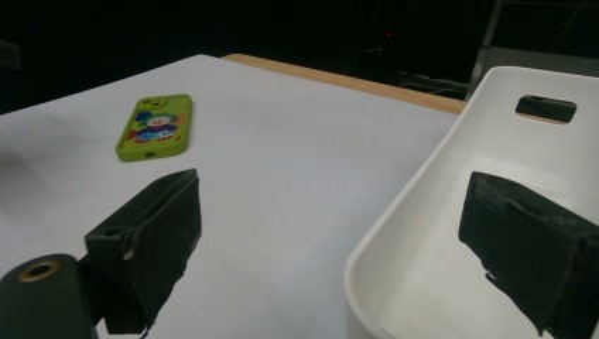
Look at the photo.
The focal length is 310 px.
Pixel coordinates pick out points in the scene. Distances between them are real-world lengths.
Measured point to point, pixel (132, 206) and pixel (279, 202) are 207 mm apart.
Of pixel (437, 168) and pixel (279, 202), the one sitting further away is pixel (279, 202).
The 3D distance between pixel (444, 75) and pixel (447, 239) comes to 2078 mm.
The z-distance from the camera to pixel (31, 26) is 865 mm.
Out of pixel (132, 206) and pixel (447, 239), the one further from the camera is pixel (447, 239).
